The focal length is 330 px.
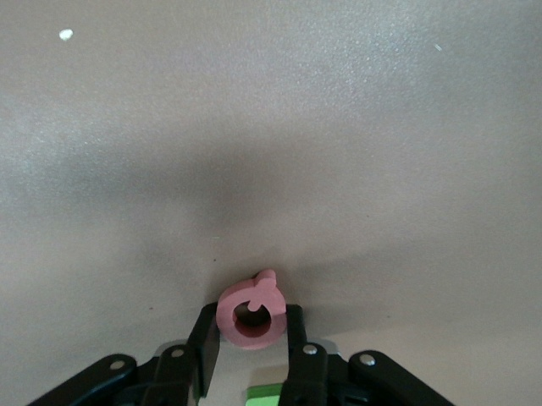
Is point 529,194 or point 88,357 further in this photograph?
point 88,357

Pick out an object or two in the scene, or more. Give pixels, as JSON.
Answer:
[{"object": "pink ring-shaped letter", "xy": [251, 296]}]

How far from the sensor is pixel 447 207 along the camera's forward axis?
142 mm

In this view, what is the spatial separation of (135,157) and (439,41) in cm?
12.9

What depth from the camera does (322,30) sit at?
124 millimetres

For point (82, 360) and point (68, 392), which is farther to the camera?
point (82, 360)

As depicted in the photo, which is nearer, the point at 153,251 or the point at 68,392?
the point at 68,392

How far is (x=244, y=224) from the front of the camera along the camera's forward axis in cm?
14.4

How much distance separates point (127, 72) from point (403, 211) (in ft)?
0.418

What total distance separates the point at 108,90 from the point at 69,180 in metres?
0.042

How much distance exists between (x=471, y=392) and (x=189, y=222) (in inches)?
6.59

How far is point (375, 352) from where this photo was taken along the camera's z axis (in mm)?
110

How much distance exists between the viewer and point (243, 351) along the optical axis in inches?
6.36

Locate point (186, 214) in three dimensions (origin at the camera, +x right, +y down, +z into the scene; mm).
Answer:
(-38, 4, 143)

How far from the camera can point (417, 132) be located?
0.134m

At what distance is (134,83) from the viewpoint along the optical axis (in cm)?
12.8

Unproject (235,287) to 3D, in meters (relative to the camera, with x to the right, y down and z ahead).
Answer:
(-0.017, 0.037, 0.148)

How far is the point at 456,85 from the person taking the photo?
12.9 centimetres
